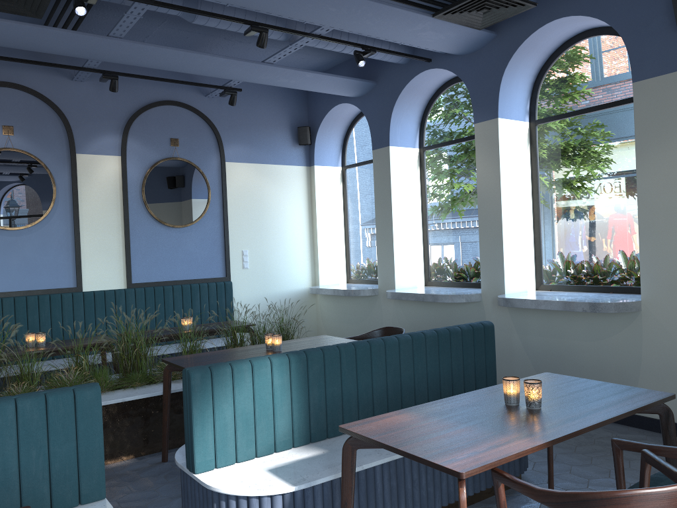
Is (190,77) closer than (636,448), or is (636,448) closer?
(636,448)

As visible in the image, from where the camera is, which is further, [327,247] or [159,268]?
[327,247]

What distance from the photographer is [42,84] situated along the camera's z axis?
6.31m

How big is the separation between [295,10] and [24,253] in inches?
153

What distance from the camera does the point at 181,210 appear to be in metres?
7.17

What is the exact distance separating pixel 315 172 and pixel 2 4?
4.44 meters

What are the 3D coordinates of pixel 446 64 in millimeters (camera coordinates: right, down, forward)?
(1122, -1966, 6085)

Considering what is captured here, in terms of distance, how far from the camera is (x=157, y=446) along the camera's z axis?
14.8 feet

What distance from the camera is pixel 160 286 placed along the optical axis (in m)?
6.95

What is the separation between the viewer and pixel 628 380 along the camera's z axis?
4.64 meters

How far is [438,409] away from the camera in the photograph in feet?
8.67

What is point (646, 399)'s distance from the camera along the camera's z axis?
8.72 ft

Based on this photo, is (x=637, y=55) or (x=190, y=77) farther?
(x=190, y=77)

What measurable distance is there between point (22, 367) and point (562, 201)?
4.82 m

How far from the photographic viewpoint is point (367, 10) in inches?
187

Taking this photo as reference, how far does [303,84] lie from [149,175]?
2120 millimetres

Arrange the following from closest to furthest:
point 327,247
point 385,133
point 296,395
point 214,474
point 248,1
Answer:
point 214,474 → point 296,395 → point 248,1 → point 385,133 → point 327,247

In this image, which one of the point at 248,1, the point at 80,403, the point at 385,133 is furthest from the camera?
the point at 385,133

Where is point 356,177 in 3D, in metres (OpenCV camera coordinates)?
(0.26, -1.07, 8.22)

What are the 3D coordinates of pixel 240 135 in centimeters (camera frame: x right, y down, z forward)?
(-127, -155, 766)

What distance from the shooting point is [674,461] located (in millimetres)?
2728

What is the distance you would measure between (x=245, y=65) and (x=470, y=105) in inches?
97.6

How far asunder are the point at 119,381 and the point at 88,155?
3.14 metres
